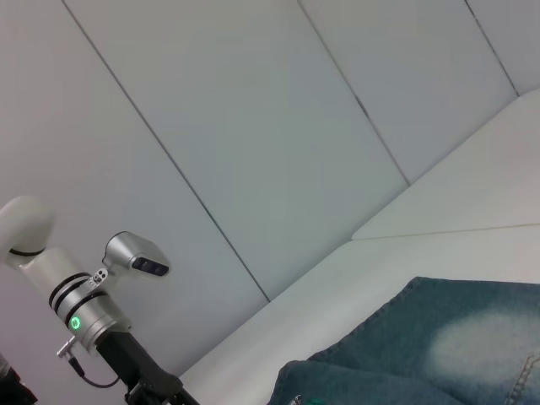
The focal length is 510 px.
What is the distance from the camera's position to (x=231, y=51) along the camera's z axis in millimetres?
957

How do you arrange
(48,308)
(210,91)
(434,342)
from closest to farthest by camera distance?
(434,342) → (48,308) → (210,91)

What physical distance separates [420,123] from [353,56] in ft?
0.68

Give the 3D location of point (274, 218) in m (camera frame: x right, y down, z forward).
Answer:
(-0.001, 0.027, 0.974)

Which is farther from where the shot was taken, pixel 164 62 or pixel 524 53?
pixel 524 53

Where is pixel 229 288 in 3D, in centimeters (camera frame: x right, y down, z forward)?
(-8.3, 15.6, 93.7)

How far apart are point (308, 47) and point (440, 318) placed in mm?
647

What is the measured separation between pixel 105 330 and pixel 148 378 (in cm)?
8.1

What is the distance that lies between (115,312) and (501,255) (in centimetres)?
45.3

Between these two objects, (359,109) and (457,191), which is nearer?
(457,191)

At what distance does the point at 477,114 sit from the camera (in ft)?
3.80

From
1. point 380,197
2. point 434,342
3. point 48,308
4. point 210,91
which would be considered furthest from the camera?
point 380,197

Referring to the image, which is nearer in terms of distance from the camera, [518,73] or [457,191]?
[457,191]

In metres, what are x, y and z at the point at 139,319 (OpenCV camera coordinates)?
(-0.232, 0.198, 0.880)

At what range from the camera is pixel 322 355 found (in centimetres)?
62.0

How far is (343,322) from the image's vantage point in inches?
26.82

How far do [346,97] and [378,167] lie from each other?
15.9 centimetres

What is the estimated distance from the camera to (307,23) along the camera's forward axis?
1.02m

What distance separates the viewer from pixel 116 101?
88.0 centimetres

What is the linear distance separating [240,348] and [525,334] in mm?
486

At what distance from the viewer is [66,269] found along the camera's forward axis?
0.64m

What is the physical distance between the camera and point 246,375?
715mm

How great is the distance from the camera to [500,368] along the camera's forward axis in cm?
42.1
